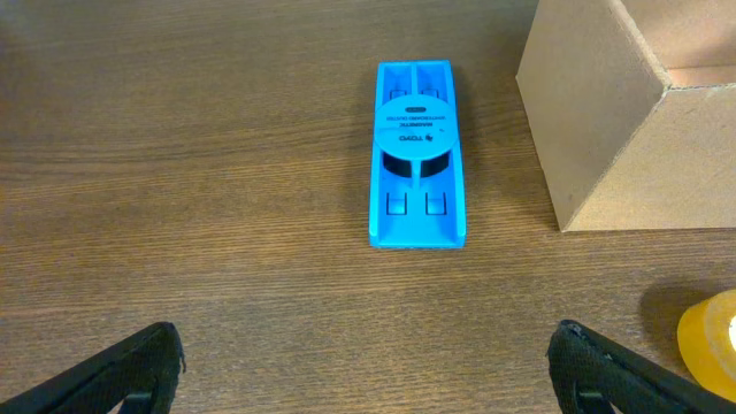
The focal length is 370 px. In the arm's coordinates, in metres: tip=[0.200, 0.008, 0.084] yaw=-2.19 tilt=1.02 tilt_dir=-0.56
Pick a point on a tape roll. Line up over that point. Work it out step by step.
Tape roll: pixel (713, 335)
Spot straight below the gripper: (386, 387)
Gap right in the image ≈ 0.142 m
Gap up in the image ≈ 0.018 m
Image right, in the arm's axes = (cos(yaw), sin(yaw)) = (cos(-2.19), sin(-2.19)) = (-0.580, -0.814)
Image up, in the arm's axes = (-sin(yaw), cos(yaw)) = (0.814, -0.580)
Move = gap right * image right + gap up * image up = 0.142 * (-0.580, -0.814) + 0.018 * (0.814, -0.580) = (-0.068, -0.126) m
Target = tip + move = (0.200, 0.008) + (-0.068, -0.126) = (0.132, -0.118) m
Length of the move = sqrt((-0.068)^2 + (-0.126)^2) = 0.143 m
Lined up already (within 0.02 m)? 0.143 >= 0.02, so no
